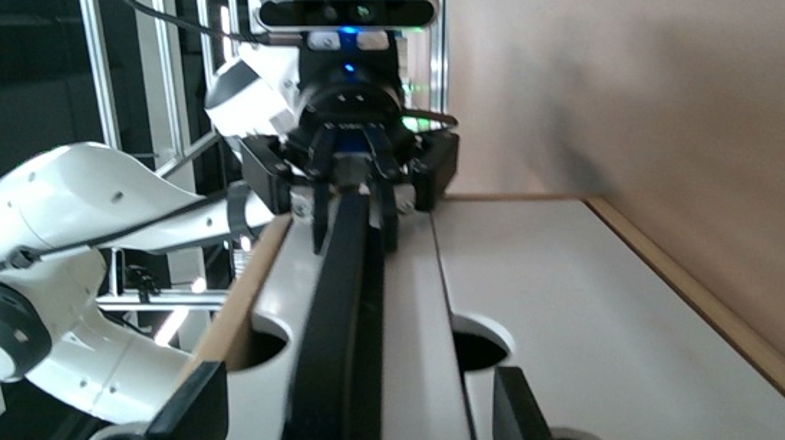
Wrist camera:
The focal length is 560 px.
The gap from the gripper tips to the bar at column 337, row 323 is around 0.8 inches.
